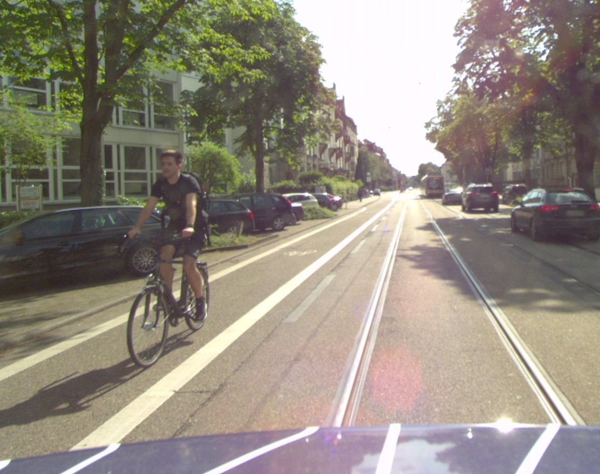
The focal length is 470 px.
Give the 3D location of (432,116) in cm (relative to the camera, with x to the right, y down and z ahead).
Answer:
(2011, -1778, 6605)

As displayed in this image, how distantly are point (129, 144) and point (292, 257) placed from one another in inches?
665

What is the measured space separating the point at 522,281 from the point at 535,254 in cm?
327

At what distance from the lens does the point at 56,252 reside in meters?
9.26

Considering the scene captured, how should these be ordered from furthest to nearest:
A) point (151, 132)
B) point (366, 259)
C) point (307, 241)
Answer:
1. point (151, 132)
2. point (307, 241)
3. point (366, 259)

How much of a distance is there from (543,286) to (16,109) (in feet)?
57.4

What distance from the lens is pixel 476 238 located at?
45.2 ft

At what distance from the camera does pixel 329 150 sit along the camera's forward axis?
72.9m

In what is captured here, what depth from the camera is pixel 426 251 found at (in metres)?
11.6

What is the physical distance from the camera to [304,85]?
2399 cm

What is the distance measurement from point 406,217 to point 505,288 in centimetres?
1803

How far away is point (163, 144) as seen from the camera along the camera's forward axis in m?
27.6

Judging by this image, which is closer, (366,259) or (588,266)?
(588,266)

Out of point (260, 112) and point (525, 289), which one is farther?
point (260, 112)

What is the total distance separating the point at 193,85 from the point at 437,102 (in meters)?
44.2

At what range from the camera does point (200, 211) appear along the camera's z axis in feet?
18.3

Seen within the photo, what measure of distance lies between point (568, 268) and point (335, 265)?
4907 mm

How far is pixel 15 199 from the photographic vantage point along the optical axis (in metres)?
21.2

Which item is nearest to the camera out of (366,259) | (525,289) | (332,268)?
(525,289)

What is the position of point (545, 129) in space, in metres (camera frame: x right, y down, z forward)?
(17.43, -7.46, 29.77)

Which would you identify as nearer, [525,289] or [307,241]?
[525,289]

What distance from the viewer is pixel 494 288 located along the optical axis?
7.09 m

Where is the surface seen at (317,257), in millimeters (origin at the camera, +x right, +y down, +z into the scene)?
(594, 507, 12025)
